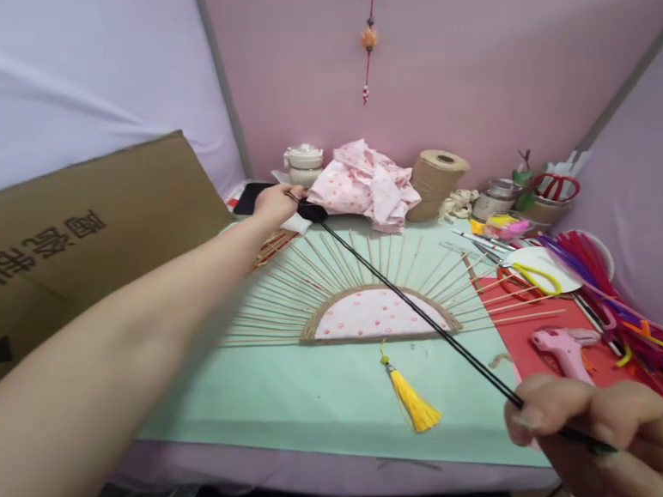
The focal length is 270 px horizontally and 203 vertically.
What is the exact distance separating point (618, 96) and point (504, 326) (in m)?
0.608

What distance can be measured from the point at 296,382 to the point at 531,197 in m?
0.581

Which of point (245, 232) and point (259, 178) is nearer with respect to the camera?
point (245, 232)

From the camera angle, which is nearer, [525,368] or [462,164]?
[525,368]

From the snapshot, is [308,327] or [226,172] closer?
[308,327]

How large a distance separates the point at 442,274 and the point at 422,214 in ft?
0.703

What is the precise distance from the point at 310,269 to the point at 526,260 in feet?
1.383

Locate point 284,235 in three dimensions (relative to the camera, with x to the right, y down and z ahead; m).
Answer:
(-0.092, -0.037, 0.572)

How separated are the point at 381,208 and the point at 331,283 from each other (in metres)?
0.214

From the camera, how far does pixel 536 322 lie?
1.288 ft

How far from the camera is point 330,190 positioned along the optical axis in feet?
1.755

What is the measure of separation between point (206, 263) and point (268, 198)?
0.509 feet

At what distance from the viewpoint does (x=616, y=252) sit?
0.411m

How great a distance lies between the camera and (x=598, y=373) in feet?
1.061

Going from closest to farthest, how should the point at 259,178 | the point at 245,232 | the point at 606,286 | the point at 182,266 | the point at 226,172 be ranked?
the point at 182,266
the point at 245,232
the point at 606,286
the point at 226,172
the point at 259,178

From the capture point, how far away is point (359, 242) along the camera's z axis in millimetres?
559

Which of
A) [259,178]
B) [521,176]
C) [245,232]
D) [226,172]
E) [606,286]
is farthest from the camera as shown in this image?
[259,178]

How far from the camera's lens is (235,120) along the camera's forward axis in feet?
2.003

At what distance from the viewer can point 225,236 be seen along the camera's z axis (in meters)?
0.349

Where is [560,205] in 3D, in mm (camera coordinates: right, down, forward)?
(495, -123, 505)

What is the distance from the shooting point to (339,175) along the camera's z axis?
544 millimetres

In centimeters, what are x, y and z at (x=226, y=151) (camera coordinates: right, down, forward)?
(-22.3, -27.9, 60.4)

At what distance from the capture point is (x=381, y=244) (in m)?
0.554
